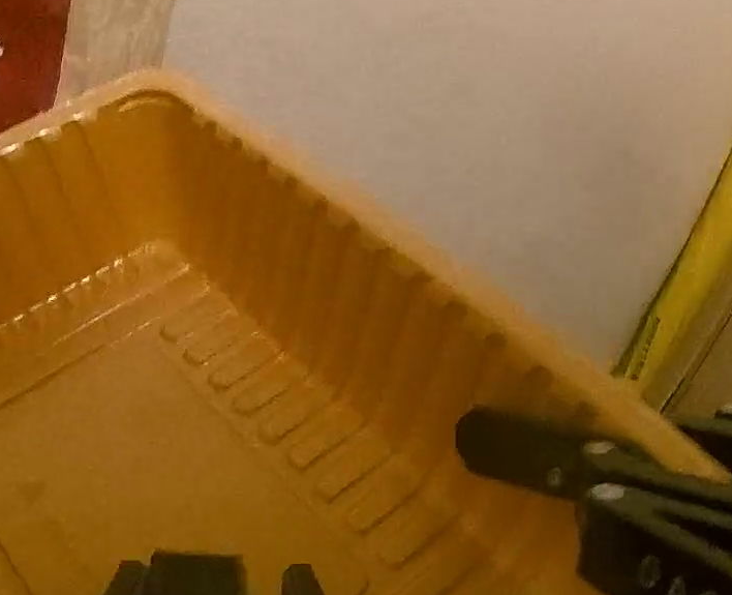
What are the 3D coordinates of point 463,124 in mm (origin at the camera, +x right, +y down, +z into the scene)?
(122, -209, 917)

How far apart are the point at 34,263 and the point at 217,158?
0.083 metres

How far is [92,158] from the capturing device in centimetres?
28.4

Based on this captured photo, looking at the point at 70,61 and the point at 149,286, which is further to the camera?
the point at 70,61

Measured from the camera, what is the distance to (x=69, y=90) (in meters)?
0.373

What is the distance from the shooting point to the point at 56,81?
1.191 feet

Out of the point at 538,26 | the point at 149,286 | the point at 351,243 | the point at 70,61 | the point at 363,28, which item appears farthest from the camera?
the point at 538,26

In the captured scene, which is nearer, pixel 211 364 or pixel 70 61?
pixel 211 364

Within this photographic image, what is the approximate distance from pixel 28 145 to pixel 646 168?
42.40 inches

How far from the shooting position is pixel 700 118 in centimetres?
116.5

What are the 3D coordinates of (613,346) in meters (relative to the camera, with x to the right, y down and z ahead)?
(0.482, 0.083, 1.442)

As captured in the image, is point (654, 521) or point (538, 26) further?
point (538, 26)

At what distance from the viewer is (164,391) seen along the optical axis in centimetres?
26.6

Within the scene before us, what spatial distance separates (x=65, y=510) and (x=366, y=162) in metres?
0.691

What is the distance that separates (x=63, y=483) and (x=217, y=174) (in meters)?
0.124

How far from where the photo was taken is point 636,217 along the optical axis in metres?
1.227

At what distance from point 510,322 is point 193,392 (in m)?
0.121

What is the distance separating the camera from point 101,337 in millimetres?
281

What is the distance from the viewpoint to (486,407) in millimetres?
211

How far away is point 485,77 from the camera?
0.891 metres

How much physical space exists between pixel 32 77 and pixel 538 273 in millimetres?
921

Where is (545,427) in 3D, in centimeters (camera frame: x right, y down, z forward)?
(4.6, 3.2, 19.1)

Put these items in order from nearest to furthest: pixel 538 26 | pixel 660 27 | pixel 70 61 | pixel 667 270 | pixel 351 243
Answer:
pixel 351 243
pixel 70 61
pixel 538 26
pixel 660 27
pixel 667 270
